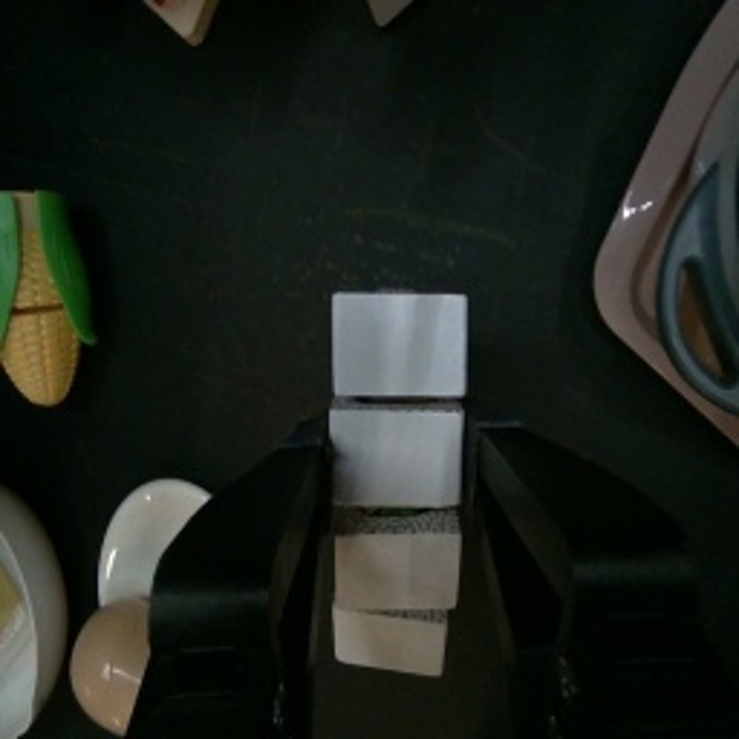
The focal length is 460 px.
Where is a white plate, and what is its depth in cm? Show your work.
Location: (151, 521)
Edges: (101, 604), (177, 481)
Apparent size = sqrt((177 - 101)**2 + (604 - 481)**2) = 145 px
Physical size ~ 7.9 cm
Distance from the camera = focal length * physical size / apparent size = 460 * 7.9 / 145 = 25.1 cm
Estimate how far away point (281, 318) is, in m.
0.22
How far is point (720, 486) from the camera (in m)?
0.17
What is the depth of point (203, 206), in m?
0.23
